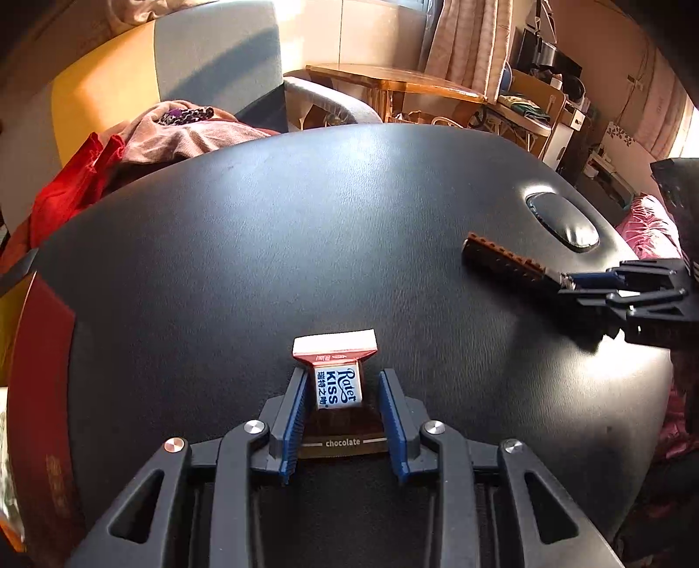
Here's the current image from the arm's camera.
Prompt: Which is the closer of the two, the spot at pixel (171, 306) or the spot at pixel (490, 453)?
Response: spot at pixel (490, 453)

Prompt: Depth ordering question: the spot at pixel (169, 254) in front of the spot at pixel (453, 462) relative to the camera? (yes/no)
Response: No

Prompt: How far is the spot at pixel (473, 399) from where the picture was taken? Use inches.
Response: 4.9

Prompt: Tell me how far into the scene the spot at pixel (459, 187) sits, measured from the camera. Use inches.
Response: 9.6

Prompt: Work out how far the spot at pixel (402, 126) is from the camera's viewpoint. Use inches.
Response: 13.3

